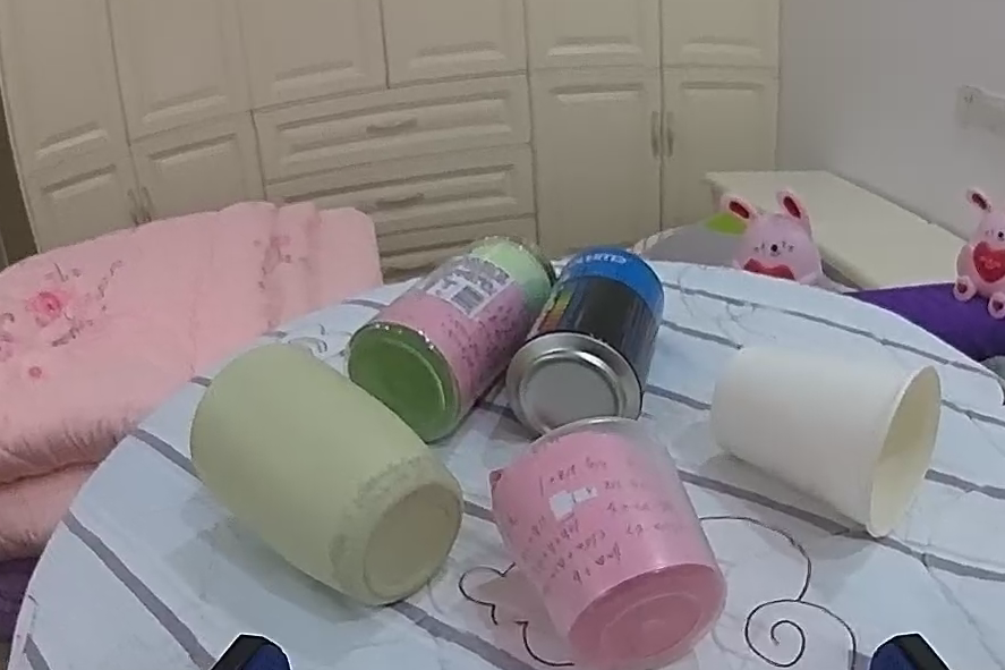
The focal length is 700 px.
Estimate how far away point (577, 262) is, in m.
0.378
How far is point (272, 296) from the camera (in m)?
1.026
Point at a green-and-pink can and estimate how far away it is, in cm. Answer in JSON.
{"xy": [435, 352], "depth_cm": 30.9}
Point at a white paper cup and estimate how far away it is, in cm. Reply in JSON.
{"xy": [839, 427], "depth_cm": 25.0}
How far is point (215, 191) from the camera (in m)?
1.729
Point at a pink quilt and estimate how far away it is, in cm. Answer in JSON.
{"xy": [52, 341], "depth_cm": 82.9}
